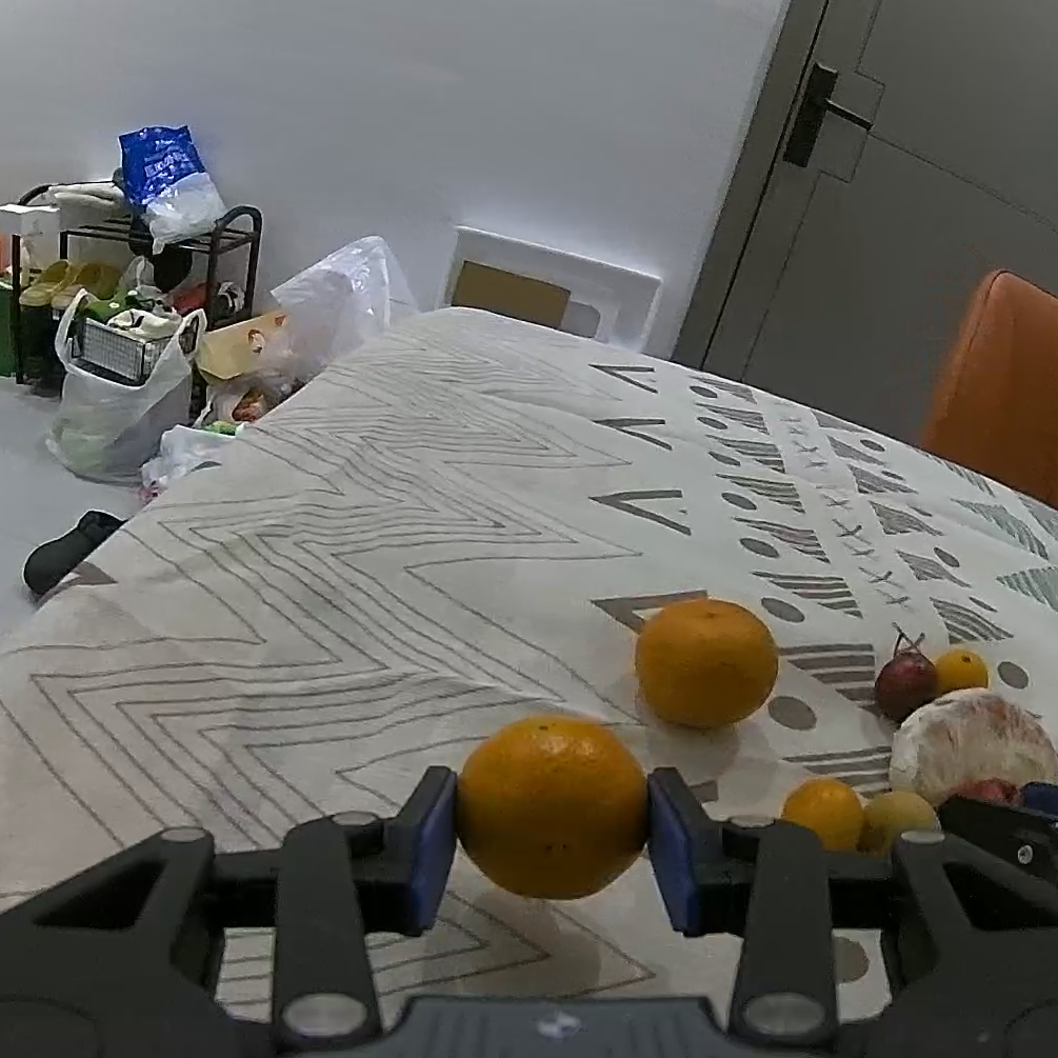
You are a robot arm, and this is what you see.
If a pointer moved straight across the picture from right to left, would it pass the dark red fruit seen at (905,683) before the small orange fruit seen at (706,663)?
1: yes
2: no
1: yes

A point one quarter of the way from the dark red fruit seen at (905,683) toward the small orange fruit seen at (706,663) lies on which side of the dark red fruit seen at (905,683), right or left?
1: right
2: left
2: left

